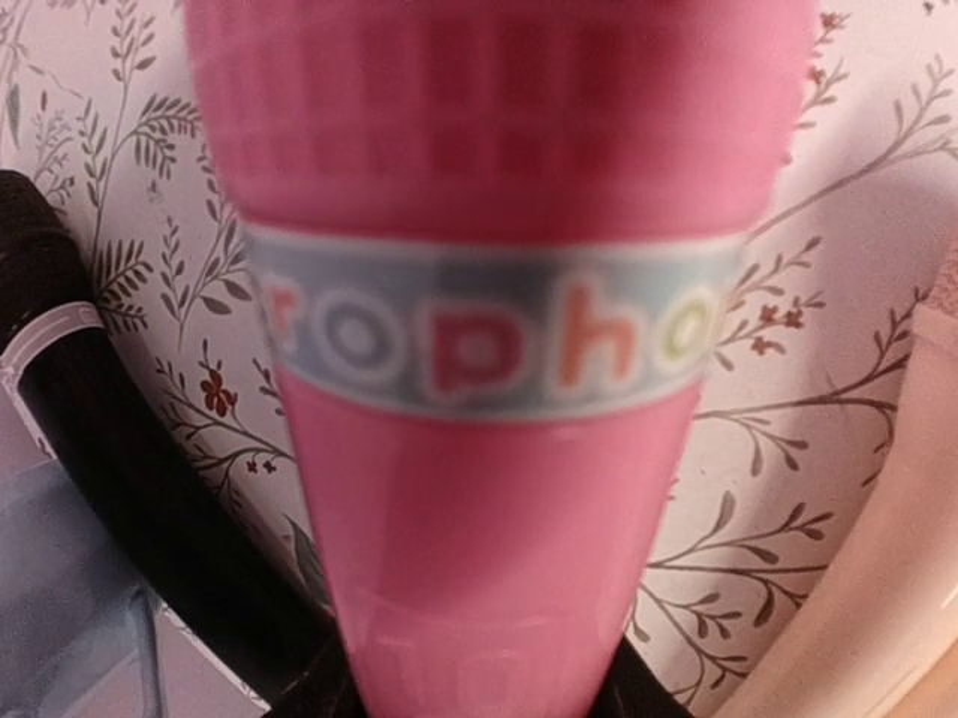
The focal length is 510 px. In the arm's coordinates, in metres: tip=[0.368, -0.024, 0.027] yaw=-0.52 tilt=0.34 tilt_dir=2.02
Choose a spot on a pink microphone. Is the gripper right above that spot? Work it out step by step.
Pink microphone: pixel (454, 400)
Going straight down, the gripper lands at: (506, 540)
Offset right in the image ≈ 0.010 m (as if seen from straight overhead; perspective puts the point's pixel left of the landing spot)
Offset up in the image ≈ 0.060 m
Image right, in the arm's axes = (cos(yaw), sin(yaw)) = (cos(-0.52), sin(-0.52)) = (0.868, -0.497)
Image up, in the arm's axes = (-sin(yaw), cos(yaw)) = (0.497, 0.868)
Move = offset right × image right + offset up × image up = 0.010 × (0.868, -0.497) + 0.060 × (0.497, 0.868) = (0.038, 0.047) m
New position = tip + move = (0.368, -0.024) + (0.038, 0.047) = (0.406, 0.023) m
Distance to move = √(0.038² + 0.047²) = 0.060 m
Lined up (within 0.02 m)? 0.060 ≥ 0.02, so no
